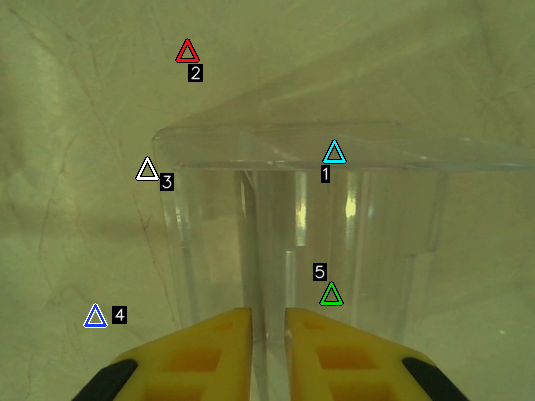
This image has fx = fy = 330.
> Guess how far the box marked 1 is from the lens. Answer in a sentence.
Relative to the camera, the box marked 1 sits at a depth of 0.131 metres.
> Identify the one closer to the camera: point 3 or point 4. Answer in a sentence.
Between point 3 and point 4, the lens is nearest to point 3.
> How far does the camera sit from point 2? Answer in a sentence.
By my estimate, point 2 is 0.117 metres from the camera.
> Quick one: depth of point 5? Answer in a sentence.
From where the picture was taken, point 5 is about 0.155 metres away.
